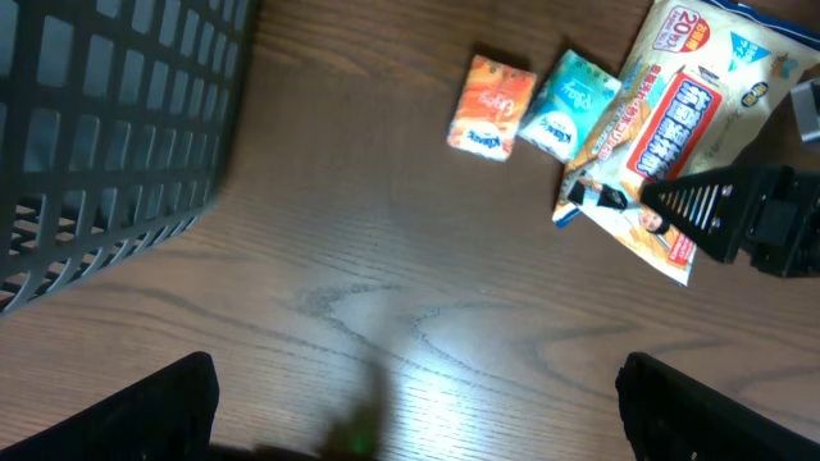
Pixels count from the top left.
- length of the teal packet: 7.5 cm
